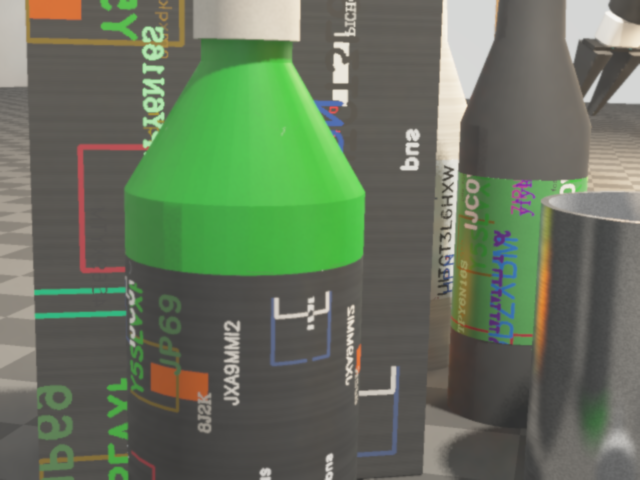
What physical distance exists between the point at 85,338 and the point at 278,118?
140 millimetres

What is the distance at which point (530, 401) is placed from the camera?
38.1 centimetres

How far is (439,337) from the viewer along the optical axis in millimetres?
535

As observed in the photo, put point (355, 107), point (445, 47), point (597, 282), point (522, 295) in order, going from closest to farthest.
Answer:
point (597, 282) → point (355, 107) → point (522, 295) → point (445, 47)

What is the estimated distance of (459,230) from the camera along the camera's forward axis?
461 mm

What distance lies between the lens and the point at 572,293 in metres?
0.347

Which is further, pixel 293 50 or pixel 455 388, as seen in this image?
pixel 455 388

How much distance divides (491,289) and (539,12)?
125mm

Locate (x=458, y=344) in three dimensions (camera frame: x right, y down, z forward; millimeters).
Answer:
(66, 50, 466)

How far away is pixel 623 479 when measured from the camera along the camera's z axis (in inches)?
13.46

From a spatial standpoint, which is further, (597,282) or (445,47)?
(445,47)

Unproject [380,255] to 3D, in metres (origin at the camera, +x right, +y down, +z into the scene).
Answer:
(0.023, 0.006, 0.379)

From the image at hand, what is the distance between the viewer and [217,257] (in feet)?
0.841

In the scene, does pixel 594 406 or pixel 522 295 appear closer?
pixel 594 406

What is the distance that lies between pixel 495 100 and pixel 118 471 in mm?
225

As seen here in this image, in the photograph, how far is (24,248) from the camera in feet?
2.790

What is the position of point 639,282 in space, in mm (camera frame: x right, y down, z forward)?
(107, 14, 329)

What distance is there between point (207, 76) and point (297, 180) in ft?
0.130

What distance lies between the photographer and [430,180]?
37.8 cm

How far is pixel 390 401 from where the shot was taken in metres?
0.391

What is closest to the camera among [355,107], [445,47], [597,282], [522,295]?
[597,282]

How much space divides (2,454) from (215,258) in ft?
0.677

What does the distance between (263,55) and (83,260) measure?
0.411 ft
